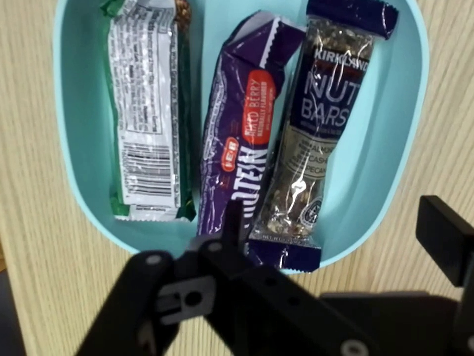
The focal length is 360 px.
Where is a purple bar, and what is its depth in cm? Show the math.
Position in the image: (236, 129)
Edges: (206, 116), (270, 134)
Span in the image = sqrt((270 - 206)^2 + (134 - 116)^2) = 66 px
Physical span ≈ 3.4 cm
Distance = focal length * physical span / span in the image = 360 * 3.4 / 66 = 18.5 cm
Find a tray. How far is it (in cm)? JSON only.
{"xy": [384, 153], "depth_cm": 21.0}
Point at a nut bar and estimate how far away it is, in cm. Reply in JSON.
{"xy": [315, 124], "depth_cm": 18.8}
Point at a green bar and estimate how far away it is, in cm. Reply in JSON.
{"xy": [147, 109], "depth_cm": 18.0}
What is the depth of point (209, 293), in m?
0.107
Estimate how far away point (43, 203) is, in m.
0.241
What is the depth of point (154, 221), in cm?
23.8
